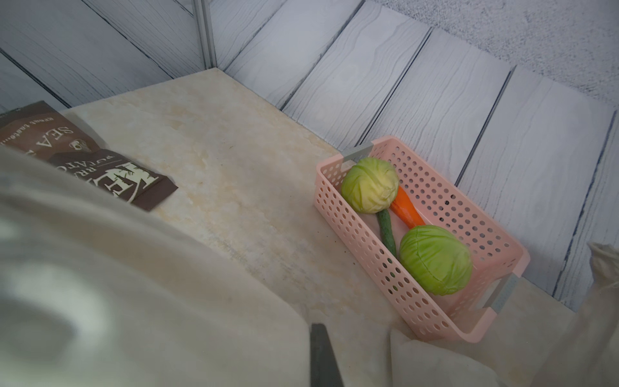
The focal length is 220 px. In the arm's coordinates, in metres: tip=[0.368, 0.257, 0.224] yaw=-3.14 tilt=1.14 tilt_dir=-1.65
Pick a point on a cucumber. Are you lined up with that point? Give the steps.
Cucumber: at (388, 237)
Spot straight below the gripper: (276, 366)
Offset right in the image ≈ 0.162 m
Offset up in the image ≈ 0.163 m
Image right, in the arm's axes = (cos(yaw), sin(yaw)) = (cos(-3.14), sin(-3.14)) = (-1.000, -0.002)
Image up, in the arm's axes = (-sin(yaw), cos(yaw)) = (0.002, -1.000)
Move = offset right · image right + offset up · image up = 0.162 · (-1.000, -0.002) + 0.163 · (0.002, -1.000) = (-0.162, -0.163) m
Goal = tip + move = (0.368, 0.257) + (-0.162, -0.163) = (0.206, 0.094) m
Length of the move = √((-0.162)² + (-0.163)²) = 0.230 m
Lined up (within 0.02 m)? 0.230 ≥ 0.02, so no
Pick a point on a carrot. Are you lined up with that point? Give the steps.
Carrot: at (403, 207)
Spot straight below the gripper: (276, 366)
Offset right in the image ≈ 0.207 m
Offset up in the image ≈ 0.227 m
Image right, in the arm's axes = (cos(yaw), sin(yaw)) = (cos(-3.14), sin(-3.14)) = (-1.000, -0.002)
Image up, in the arm's axes = (-sin(yaw), cos(yaw)) = (0.002, -1.000)
Move = offset right · image right + offset up · image up = 0.207 · (-1.000, -0.002) + 0.227 · (0.002, -1.000) = (-0.207, -0.227) m
Goal = tip + move = (0.368, 0.257) + (-0.207, -0.227) = (0.161, 0.030) m
Length of the move = √((-0.207)² + (-0.227)²) = 0.307 m
Lined up (within 0.02 m)? 0.307 ≥ 0.02, so no
